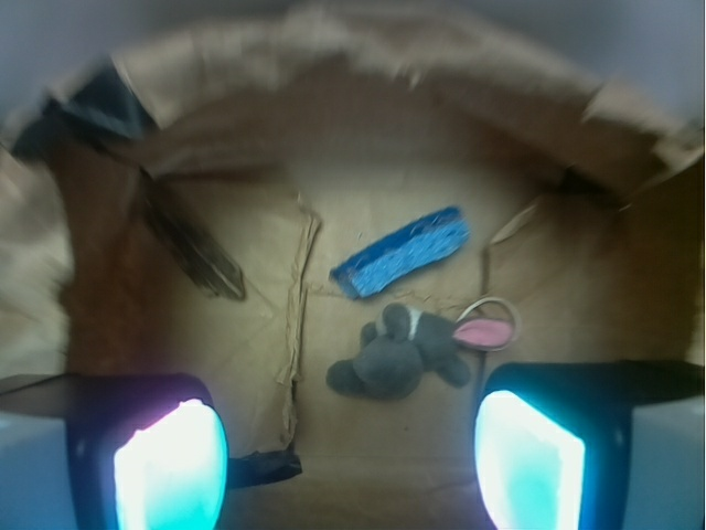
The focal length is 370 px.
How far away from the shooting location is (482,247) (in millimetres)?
198

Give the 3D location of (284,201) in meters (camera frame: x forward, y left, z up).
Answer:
(0.199, 0.028, 0.038)

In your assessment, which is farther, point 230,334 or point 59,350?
point 230,334

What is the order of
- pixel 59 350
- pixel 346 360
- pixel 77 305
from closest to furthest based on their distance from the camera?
pixel 59 350 → pixel 77 305 → pixel 346 360

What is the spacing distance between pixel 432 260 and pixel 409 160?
59 millimetres

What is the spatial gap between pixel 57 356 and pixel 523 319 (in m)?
0.20

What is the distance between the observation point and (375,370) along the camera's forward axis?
16.8 cm

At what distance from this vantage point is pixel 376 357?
0.17m

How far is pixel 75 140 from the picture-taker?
0.349 ft

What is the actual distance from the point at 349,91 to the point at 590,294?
0.16m

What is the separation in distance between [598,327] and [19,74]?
37.8 cm

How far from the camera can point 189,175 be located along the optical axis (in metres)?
0.20

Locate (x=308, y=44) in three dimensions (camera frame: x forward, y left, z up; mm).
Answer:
(108, 8, 68)

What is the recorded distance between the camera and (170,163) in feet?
0.61

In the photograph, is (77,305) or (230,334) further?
(230,334)

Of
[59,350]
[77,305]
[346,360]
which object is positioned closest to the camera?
[59,350]

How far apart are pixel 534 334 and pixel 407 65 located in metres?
0.15

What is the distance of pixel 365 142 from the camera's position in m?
0.19

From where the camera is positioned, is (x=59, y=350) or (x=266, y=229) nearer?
(x=59, y=350)

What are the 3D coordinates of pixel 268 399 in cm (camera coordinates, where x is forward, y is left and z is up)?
(19.3, 3.6, -6.9)

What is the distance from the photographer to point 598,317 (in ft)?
0.61

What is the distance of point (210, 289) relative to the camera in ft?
0.64

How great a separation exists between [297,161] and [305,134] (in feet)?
0.06
